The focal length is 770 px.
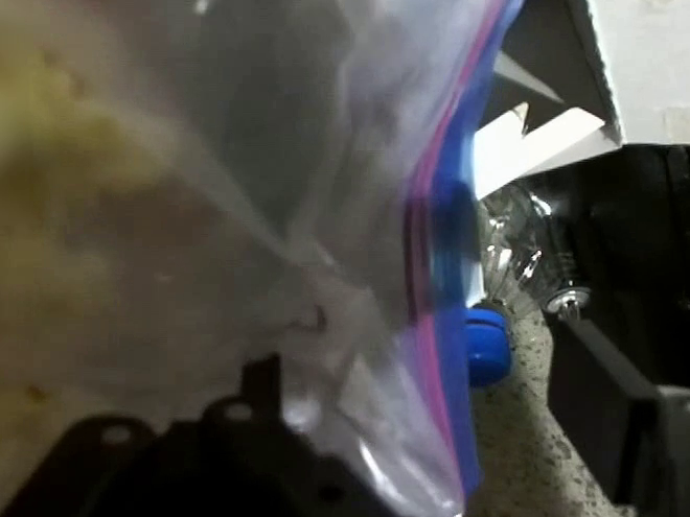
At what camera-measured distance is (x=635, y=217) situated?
0.44 m

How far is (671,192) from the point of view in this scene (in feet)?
1.33

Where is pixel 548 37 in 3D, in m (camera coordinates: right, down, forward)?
(0.065, -0.072, 0.259)

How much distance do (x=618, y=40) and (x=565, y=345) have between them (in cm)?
11.9

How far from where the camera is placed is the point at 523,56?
0.27 m

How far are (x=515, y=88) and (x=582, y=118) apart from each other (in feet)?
0.08

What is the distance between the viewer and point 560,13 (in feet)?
0.82

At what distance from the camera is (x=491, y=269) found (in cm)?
42.7

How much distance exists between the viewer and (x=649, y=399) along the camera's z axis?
134 millimetres

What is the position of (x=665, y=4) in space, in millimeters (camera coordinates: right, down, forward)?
(88, -70, 224)

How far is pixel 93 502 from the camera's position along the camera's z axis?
9.6 cm

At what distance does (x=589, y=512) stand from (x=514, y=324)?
0.11 meters

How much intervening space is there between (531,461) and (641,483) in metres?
0.29

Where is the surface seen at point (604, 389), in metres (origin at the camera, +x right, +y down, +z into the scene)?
(0.047, 0.024, 0.144)

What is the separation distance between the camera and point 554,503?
1.332 feet

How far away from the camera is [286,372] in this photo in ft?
0.47

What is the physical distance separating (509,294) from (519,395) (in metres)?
0.06
